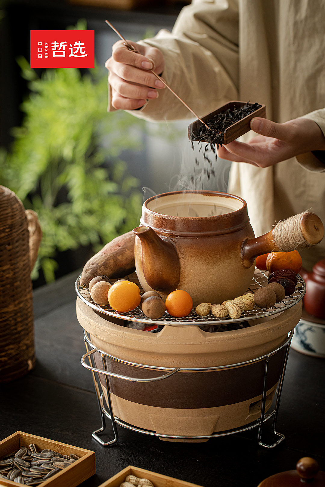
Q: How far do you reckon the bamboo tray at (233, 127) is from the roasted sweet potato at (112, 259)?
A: 18.6 cm
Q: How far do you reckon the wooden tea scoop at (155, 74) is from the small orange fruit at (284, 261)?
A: 25.0 cm
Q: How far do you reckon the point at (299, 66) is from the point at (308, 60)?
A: 1.3 cm
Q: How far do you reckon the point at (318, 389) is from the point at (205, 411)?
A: 17.9 cm
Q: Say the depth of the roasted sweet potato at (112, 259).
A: 68.7 cm
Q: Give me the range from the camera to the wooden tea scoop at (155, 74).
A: 71.8 cm
